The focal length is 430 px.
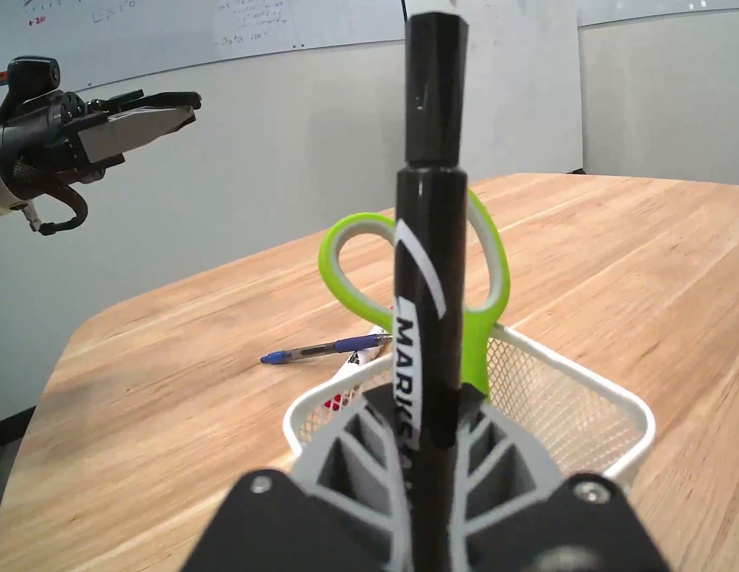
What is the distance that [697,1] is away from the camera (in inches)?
66.48

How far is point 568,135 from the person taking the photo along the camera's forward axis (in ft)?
7.867

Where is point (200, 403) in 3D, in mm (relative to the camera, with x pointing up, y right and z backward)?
(-101, -147, -368)

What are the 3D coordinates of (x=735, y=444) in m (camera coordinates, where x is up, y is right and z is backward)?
(-0.095, 0.213, -0.201)

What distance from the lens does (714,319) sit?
0.307m

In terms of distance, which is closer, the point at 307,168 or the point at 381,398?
the point at 381,398

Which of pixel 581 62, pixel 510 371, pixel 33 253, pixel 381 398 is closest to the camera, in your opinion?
pixel 381 398

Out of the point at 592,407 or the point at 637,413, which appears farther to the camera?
the point at 592,407

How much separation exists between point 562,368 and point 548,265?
0.356 meters

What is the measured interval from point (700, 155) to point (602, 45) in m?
0.900

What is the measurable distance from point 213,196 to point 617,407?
1.946 m

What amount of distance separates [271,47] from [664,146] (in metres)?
2.179

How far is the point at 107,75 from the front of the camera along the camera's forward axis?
5.039 feet

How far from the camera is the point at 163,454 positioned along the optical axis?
315mm

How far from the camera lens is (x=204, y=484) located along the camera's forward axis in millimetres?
278

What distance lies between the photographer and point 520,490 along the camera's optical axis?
84 mm

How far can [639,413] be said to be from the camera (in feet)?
0.375

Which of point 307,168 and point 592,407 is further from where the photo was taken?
point 307,168

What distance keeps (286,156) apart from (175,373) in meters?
1.697

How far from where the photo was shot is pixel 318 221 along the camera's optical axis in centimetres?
212.4

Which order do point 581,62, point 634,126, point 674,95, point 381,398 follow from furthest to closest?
point 581,62 > point 634,126 > point 674,95 > point 381,398

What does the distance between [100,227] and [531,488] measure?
1.980 m

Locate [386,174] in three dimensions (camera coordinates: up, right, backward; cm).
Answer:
(60.1, 8.1, -223.6)
